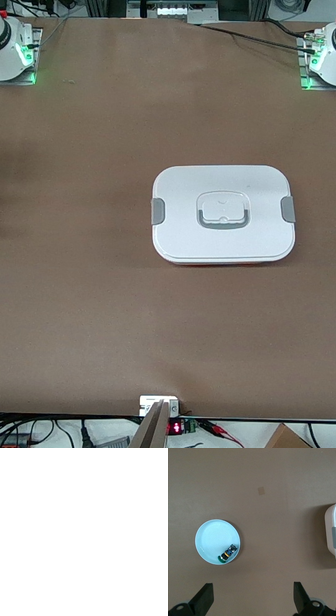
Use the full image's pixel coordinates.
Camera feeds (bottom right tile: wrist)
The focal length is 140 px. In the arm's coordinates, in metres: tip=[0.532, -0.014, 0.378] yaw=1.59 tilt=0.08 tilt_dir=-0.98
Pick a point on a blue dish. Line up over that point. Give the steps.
Blue dish: pixel (217, 541)
Spot straight below the gripper: (266, 536)
Offset right in the image ≈ -0.203 m
Offset up in the image ≈ -0.019 m
Image right, in the arm's axes = (cos(yaw), sin(yaw)) = (cos(1.59), sin(1.59)) = (-0.019, 1.000)
Image up, in the arm's axes = (-sin(yaw), cos(yaw)) = (-1.000, -0.019)
Move = offset right * image right + offset up * image up = -0.203 * (-0.019, 1.000) + (-0.019) * (-1.000, -0.019) = (0.023, -0.203) m
New position = tip + move = (0.532, -0.014) + (0.023, -0.203) = (0.555, -0.217) m
Distance to move = sqrt(0.023^2 + (-0.203)^2) = 0.204 m
Lined up already (within 0.02 m)? 0.204 >= 0.02, so no
